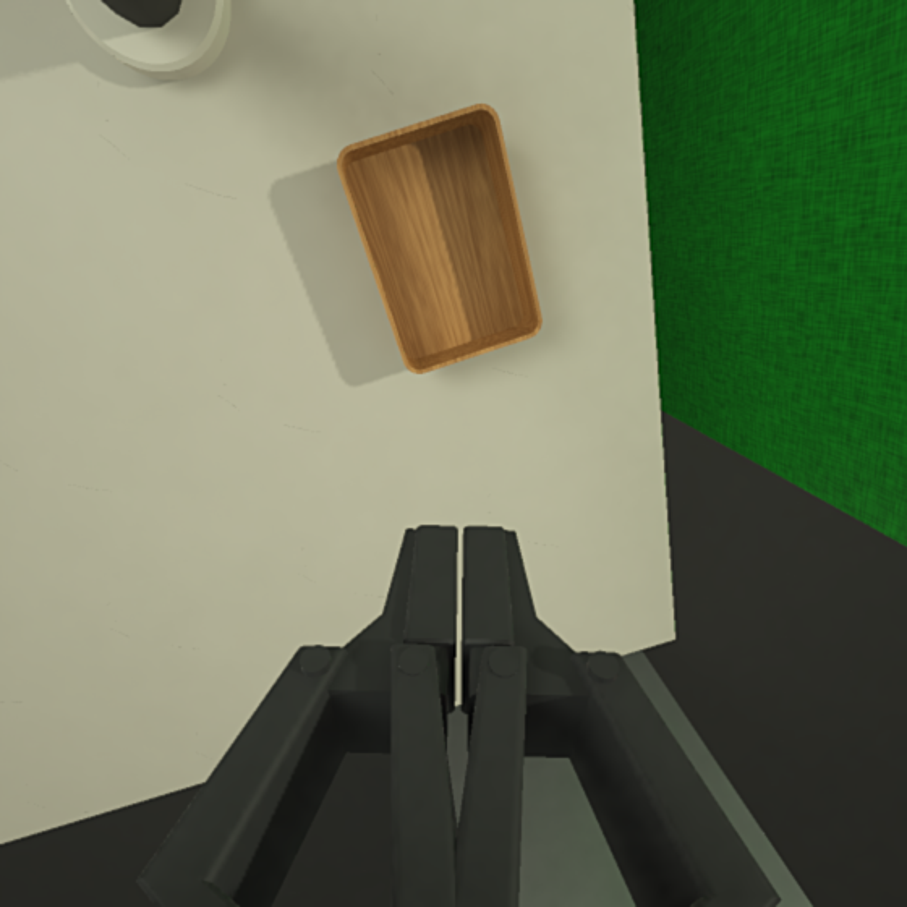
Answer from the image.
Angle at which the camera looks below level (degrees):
66°
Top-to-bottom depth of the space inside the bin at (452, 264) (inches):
1.6 inches
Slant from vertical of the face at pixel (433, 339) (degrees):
90°
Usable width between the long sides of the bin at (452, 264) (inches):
4.0 inches
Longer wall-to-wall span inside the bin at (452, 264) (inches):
5.7 inches
